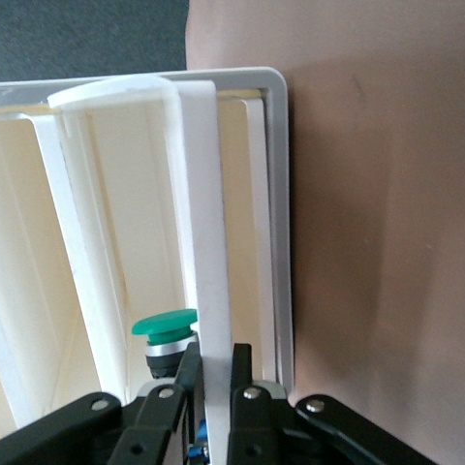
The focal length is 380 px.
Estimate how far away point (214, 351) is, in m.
0.142
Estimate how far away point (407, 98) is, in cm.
15.5
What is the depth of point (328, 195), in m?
0.232
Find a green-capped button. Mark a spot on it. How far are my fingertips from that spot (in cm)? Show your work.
Where the fingertips would meet: at (218, 378), depth ≈ 16.4 cm
Green-capped button: at (169, 326), depth ≈ 18.0 cm
Ahead = object depth − fingertip depth = 18.0 − 16.4 = 1.6 cm
Right of the fingertips ≈ -2.5 cm
Down from the fingertips ≈ -1.9 cm
Total distance = √(ahead² + right² + down²) = √(1.6² + (-2.5)² + (-1.9)²) = 3.5 cm
